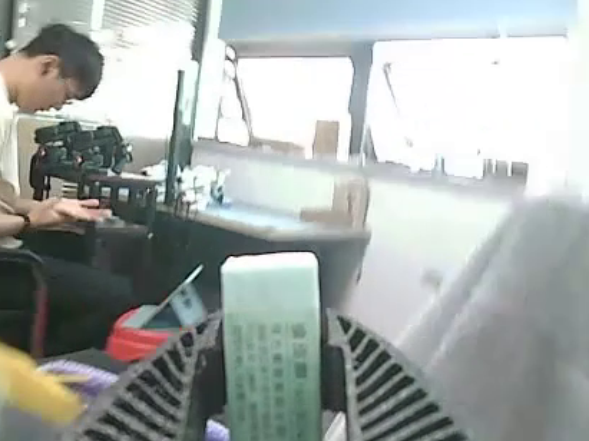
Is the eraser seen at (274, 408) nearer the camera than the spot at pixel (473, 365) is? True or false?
true

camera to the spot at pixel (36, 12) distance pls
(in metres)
Around 3.31 metres.

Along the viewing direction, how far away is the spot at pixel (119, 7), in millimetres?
3479 millimetres, roughly.

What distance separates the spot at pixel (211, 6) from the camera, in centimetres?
350 centimetres, roughly.

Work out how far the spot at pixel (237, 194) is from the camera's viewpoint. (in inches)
The camera is 132 inches from the spot at pixel (237, 194).

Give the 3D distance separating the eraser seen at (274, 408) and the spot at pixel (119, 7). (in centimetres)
367 centimetres

